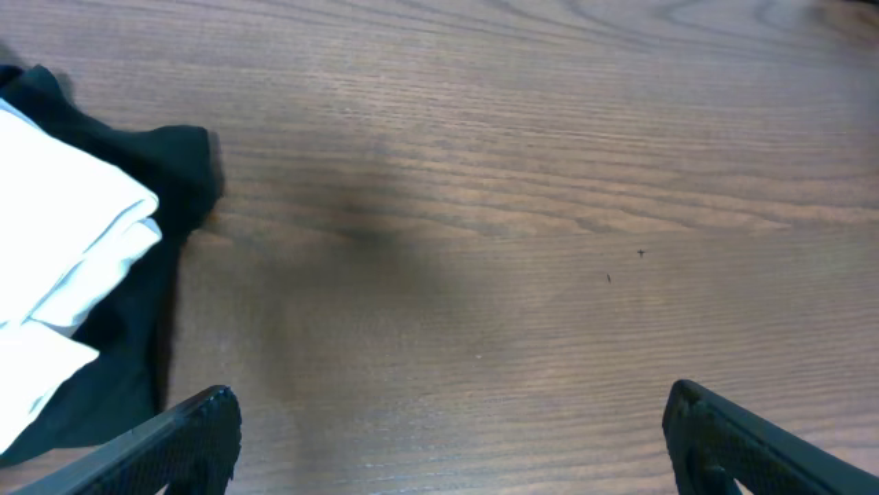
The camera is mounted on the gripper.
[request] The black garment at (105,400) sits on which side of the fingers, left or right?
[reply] left
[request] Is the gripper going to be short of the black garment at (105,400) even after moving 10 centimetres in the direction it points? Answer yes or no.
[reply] no
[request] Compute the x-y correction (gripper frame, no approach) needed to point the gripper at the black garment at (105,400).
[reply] left 15.4 centimetres and down 8.0 centimetres
